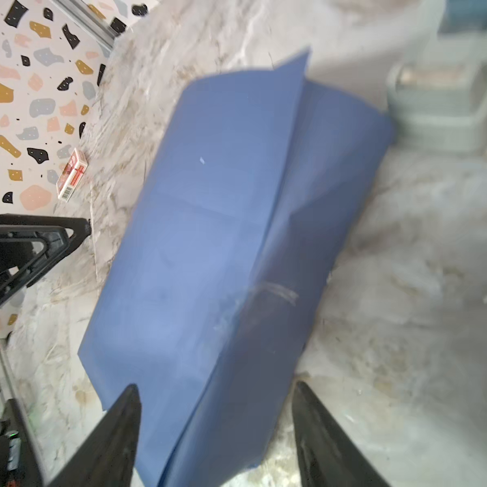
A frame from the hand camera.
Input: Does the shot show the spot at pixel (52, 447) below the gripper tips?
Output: yes
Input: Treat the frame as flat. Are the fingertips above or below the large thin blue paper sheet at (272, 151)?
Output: below
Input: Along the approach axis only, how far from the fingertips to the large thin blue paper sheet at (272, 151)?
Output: 0.077 m
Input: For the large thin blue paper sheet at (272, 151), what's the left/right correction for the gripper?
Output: right by 0.029 m
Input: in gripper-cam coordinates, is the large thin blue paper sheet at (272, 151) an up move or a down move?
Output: up
